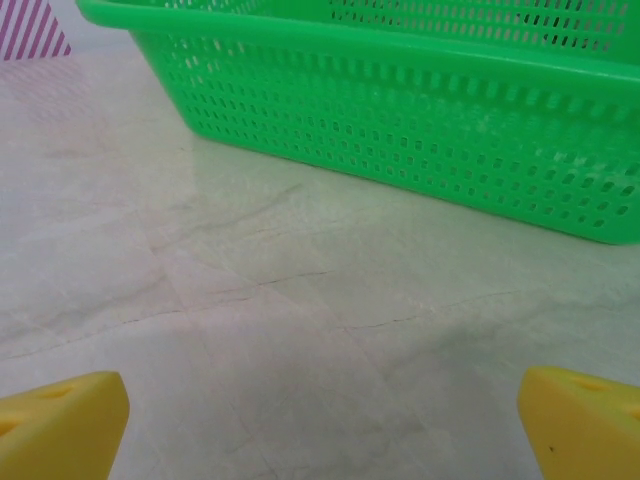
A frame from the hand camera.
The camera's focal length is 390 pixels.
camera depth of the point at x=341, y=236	21 cm
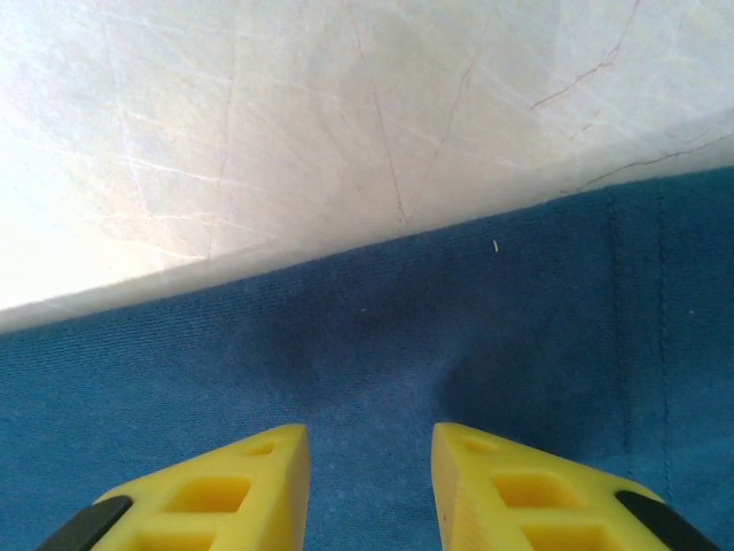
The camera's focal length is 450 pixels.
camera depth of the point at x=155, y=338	10 cm
